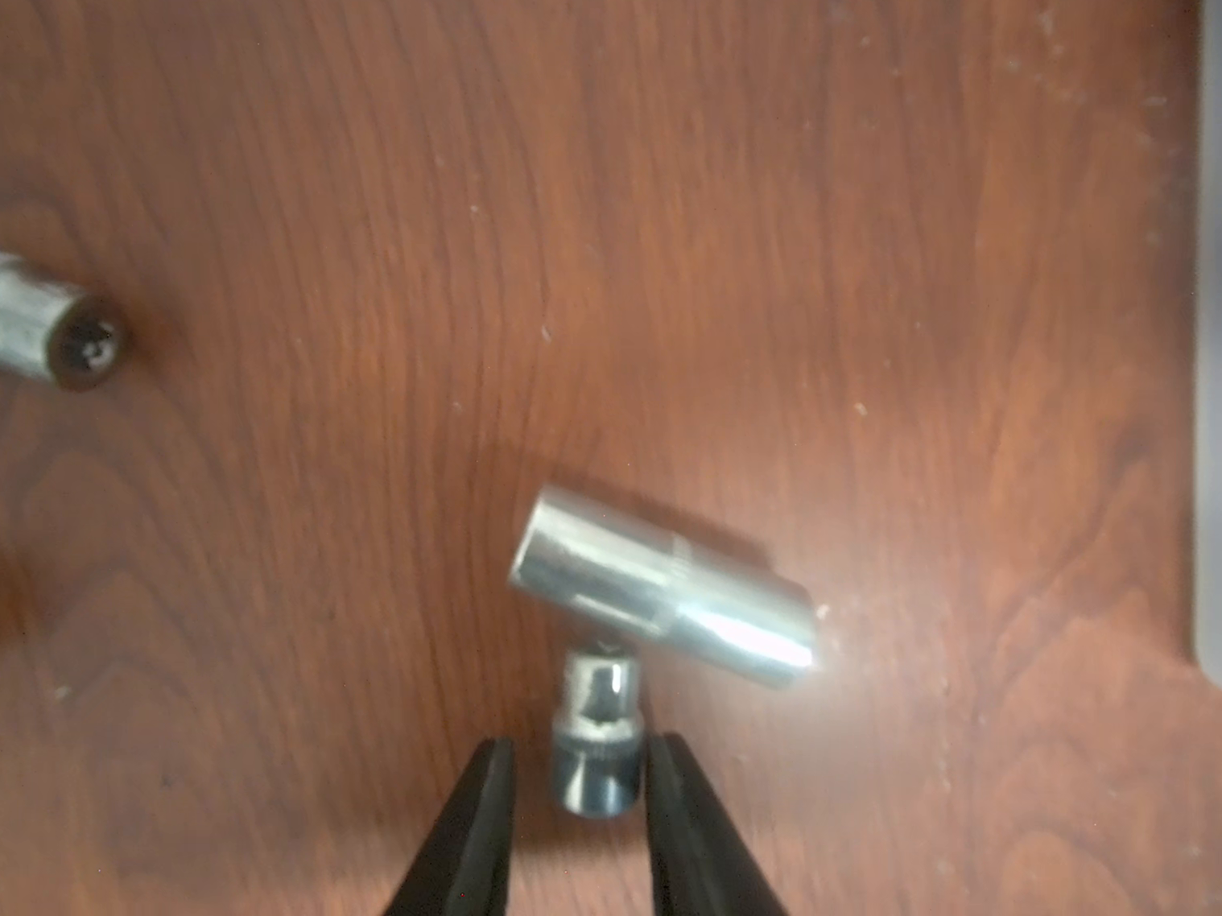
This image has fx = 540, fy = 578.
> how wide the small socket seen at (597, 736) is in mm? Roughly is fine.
16 mm.
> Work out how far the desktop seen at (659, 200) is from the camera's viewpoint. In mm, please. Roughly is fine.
92 mm.
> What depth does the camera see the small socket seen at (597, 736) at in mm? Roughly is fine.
93 mm.
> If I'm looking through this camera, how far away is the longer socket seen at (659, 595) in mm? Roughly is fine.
87 mm.
